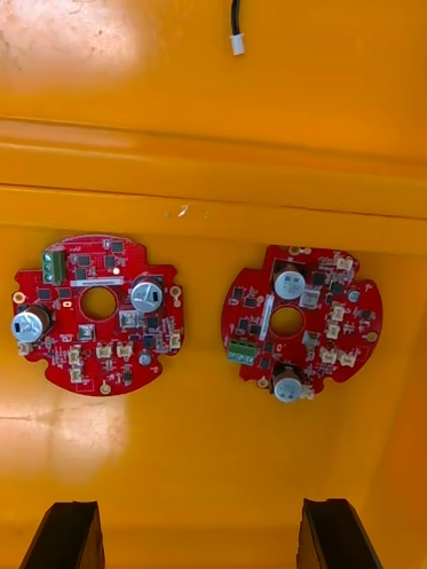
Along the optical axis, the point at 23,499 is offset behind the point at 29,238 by 60 millimetres.
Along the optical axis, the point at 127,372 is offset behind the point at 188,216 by 77 millimetres.
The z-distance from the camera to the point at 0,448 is 280 millimetres.
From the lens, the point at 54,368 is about 247 millimetres away.
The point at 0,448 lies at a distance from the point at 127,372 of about 108 millimetres.
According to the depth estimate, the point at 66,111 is 217 millimetres from the camera.
